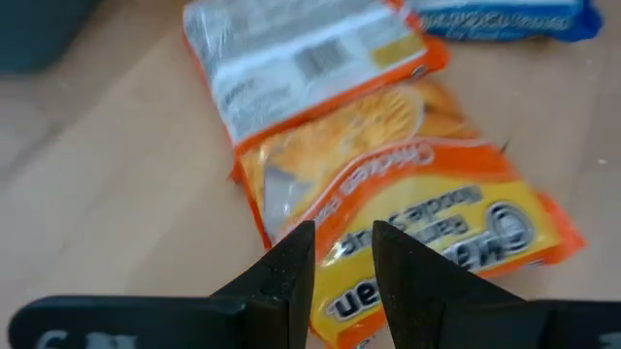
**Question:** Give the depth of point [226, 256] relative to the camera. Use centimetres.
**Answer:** 16.8

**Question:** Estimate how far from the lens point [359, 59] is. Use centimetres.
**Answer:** 17.8

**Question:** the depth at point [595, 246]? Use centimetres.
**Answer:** 17.5

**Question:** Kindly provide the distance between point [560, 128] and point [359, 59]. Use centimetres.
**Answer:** 14.1

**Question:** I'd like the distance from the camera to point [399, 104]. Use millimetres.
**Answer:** 164

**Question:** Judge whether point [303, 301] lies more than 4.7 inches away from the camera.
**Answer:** No

